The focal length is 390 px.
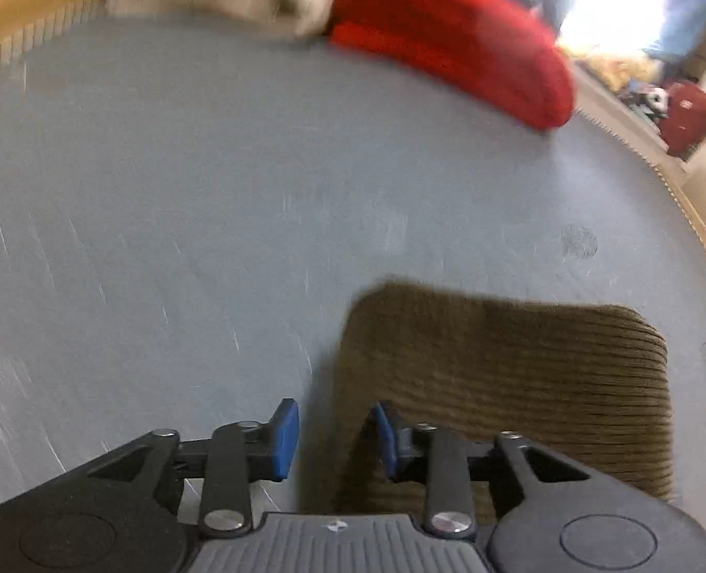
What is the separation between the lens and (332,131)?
0.491 metres

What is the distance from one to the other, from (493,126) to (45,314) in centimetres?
79.9

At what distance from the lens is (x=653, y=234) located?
73.4cm

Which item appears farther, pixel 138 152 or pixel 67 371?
pixel 138 152

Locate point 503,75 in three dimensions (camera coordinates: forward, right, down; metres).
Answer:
(0.688, 0.320, -0.456)

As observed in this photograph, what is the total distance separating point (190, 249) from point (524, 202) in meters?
0.478

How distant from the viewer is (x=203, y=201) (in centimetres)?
34.4

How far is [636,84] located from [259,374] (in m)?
1.843

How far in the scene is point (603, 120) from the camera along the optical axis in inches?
47.00

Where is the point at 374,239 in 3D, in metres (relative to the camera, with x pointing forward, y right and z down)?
(0.380, 0.022, -0.047)

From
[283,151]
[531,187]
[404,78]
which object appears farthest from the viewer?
[404,78]

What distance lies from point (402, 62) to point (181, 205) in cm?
60.9

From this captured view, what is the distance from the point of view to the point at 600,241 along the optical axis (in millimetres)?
573

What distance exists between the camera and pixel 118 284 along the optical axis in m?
0.265

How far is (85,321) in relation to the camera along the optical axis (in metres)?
0.238

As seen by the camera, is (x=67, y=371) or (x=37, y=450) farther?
(x=67, y=371)

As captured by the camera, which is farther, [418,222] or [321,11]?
[321,11]

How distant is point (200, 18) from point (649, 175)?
1541 mm

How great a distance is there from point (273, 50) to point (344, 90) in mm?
198

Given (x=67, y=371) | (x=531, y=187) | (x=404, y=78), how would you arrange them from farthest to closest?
(x=404, y=78) → (x=531, y=187) → (x=67, y=371)

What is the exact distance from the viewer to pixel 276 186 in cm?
38.7

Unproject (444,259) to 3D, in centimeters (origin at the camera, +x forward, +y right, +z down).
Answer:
(39.6, 9.6, -2.9)

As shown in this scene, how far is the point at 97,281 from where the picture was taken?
0.854ft
